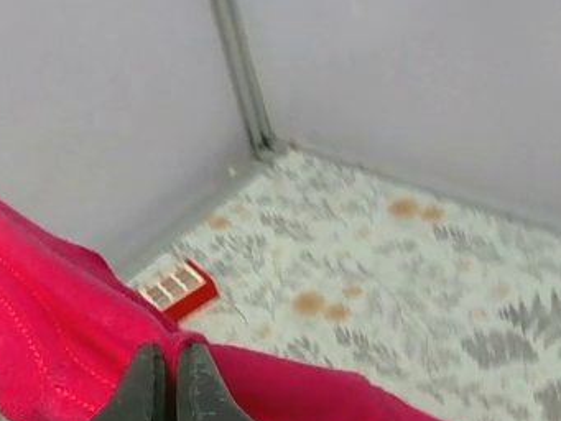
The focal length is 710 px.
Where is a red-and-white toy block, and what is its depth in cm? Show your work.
Position in the image: (181, 288)
Edges: (161, 272), (200, 310)
Size in pixels = √((200 - 161)² + (310 - 272)²) = 54 px
Real size ≈ 7.3 cm
Depth = focal length × real size / size in pixels = 710 × 7.3 / 54 = 96.0 cm
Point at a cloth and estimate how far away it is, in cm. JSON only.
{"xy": [17, 316], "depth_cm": 19.3}
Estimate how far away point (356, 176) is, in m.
1.02
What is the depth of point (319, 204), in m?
1.00
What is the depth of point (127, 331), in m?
0.17
